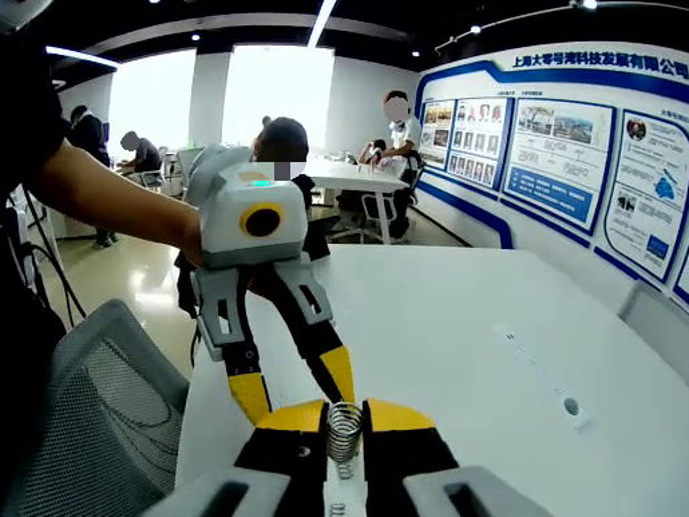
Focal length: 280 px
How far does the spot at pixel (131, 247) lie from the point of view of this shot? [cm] Looks like 242.8 cm.
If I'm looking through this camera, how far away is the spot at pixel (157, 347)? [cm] Its depth is about 30.5 cm.
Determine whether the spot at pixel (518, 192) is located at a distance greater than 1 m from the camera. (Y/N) Y
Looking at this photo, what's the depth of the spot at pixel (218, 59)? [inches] That's 129.9 in.
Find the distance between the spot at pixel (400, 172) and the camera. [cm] Maybe 261.2 cm.
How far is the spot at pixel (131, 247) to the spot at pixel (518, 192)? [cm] 405.2 cm
